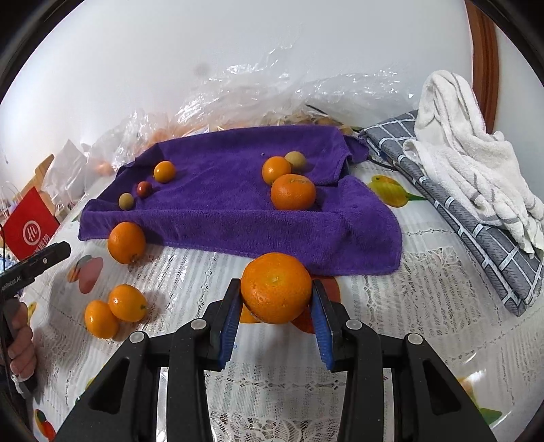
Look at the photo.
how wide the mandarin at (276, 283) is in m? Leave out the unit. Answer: 0.036
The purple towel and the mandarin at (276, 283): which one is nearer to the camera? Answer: mandarin
